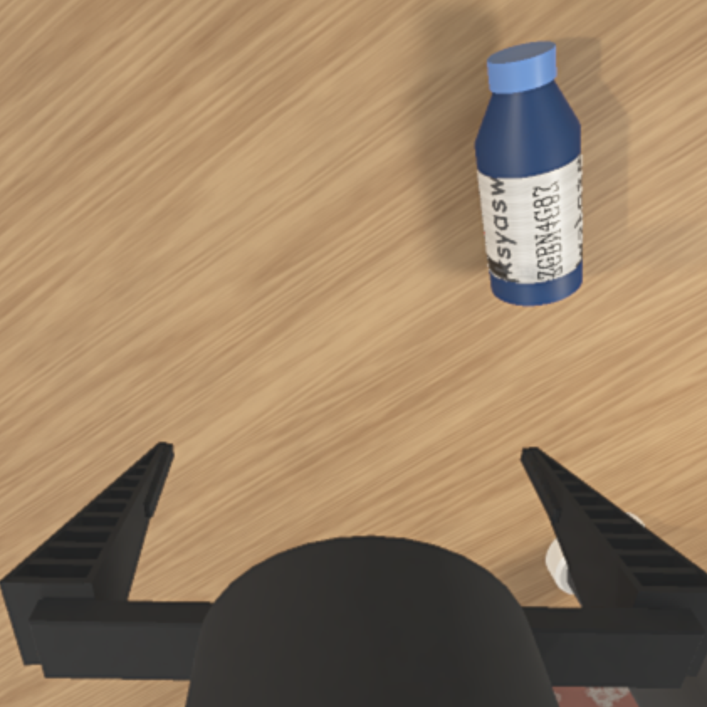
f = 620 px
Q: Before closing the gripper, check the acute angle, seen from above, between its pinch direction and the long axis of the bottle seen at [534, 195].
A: 74 deg
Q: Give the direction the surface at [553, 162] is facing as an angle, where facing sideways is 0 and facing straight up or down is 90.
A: 86 deg
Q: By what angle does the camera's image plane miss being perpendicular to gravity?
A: 35 deg
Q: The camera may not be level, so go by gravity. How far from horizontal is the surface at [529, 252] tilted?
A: 28 deg
